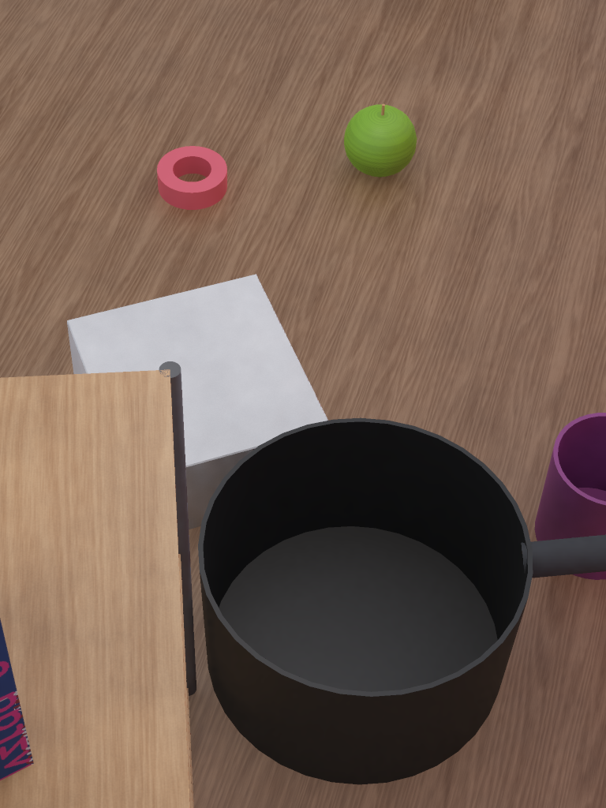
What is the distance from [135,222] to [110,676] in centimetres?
67.6

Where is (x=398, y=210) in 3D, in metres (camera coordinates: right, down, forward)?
(0.080, -0.161, 1.268)

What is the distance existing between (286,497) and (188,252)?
0.970ft

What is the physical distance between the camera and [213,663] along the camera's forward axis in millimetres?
942

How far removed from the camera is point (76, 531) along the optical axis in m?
0.676

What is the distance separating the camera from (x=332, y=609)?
1012 mm

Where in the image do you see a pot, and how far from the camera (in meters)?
[366, 596], 1.020 meters

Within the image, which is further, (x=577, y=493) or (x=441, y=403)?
(x=441, y=403)

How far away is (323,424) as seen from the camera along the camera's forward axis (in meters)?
0.970

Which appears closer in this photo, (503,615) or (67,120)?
(503,615)

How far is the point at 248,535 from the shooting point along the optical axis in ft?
3.311

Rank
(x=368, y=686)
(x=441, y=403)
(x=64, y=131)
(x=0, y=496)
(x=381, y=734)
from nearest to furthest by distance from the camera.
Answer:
(x=0, y=496) → (x=381, y=734) → (x=368, y=686) → (x=441, y=403) → (x=64, y=131)

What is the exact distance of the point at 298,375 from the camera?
1.053 m

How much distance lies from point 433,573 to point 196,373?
21.2 centimetres

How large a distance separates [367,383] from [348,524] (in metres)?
0.135

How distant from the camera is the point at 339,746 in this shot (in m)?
0.898

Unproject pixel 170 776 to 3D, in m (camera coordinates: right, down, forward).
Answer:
(-0.052, 0.147, 0.602)

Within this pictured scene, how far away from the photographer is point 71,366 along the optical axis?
1.148m
